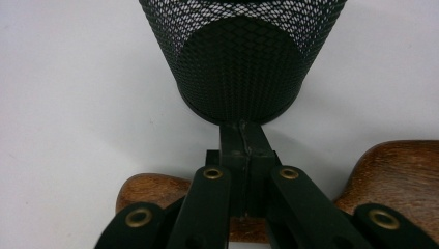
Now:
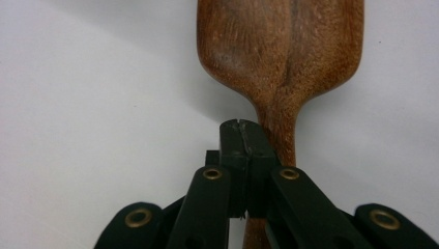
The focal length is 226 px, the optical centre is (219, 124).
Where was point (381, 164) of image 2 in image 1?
out of view
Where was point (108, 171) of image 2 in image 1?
out of view
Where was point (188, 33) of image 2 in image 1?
hidden
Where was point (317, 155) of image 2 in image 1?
out of view
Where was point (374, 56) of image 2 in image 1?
out of view
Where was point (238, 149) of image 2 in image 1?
on the gripper
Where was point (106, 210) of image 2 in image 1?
out of view
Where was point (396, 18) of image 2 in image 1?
out of view
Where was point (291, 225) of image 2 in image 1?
on the gripper
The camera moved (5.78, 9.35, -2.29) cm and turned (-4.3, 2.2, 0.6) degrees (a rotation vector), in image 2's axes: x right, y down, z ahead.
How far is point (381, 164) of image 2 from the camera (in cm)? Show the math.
Same point in image 1: out of view, so can't triangulate
Depth ~ 12.2 cm
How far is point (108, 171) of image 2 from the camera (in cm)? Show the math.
Same point in image 1: out of view, so can't triangulate
Depth ~ 12.5 cm
